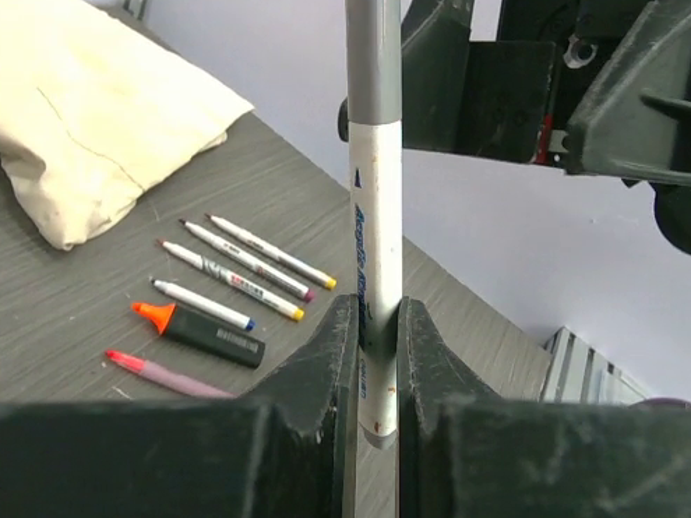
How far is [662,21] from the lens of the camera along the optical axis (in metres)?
0.147

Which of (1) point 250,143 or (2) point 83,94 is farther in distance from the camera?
(1) point 250,143

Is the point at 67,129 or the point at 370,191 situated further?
the point at 67,129

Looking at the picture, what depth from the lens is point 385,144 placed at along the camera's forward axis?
0.410 ft

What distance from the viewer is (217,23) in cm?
72.9

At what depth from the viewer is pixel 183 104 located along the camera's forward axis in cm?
54.6

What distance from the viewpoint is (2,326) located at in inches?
13.88

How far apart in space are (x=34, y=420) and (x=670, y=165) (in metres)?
0.187

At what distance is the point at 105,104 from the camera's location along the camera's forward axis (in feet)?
1.602

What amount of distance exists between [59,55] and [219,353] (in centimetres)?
31.3

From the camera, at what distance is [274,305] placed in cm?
46.5

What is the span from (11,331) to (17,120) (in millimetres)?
151

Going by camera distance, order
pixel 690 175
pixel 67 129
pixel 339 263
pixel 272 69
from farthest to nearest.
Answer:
pixel 272 69 → pixel 339 263 → pixel 67 129 → pixel 690 175

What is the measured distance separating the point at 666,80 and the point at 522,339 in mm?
492

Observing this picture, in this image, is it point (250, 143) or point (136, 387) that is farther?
point (250, 143)

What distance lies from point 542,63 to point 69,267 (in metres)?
0.349

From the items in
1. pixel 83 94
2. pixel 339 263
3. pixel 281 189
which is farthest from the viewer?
pixel 281 189

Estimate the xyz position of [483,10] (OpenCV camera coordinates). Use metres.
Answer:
(0.149, -0.268, 0.575)

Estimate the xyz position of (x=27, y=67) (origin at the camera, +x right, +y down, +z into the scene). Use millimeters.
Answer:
(-255, -154, 450)

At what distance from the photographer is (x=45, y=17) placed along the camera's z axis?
0.538 m

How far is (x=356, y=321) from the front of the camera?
13.3cm

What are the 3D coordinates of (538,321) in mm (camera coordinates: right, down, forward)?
(247, 81, 687)

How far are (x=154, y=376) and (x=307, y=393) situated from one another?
0.312m
